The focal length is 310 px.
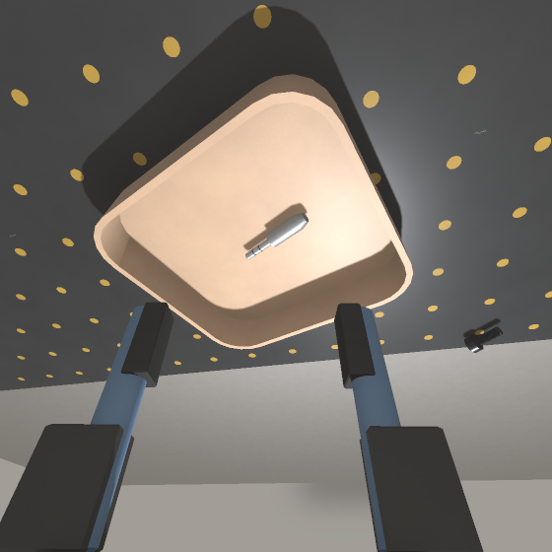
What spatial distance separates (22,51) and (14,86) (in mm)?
24

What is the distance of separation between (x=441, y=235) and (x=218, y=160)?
195 mm

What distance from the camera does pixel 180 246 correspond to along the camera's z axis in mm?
283

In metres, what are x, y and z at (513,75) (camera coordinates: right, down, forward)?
(0.141, -0.119, 0.183)

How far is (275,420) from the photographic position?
252.3cm

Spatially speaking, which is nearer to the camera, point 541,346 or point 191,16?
point 191,16

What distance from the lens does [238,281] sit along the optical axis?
312mm

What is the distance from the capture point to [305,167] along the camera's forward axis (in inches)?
8.86

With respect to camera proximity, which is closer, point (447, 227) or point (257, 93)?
point (257, 93)

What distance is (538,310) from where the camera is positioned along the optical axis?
0.328 meters

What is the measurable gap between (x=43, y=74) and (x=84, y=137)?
0.039 metres

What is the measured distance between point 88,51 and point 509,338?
0.475 meters

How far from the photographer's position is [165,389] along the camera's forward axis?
2211mm

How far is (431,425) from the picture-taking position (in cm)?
246.0

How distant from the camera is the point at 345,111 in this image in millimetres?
201

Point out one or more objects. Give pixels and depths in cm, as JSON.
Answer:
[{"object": "plug", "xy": [281, 234], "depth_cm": 25.2}, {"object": "bolt", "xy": [482, 338], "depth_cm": 34.8}, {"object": "tray", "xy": [245, 203], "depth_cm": 24.8}]

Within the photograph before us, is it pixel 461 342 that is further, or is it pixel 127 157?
pixel 461 342

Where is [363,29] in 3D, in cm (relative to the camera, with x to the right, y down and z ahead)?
(4.8, -13.7, 17.1)
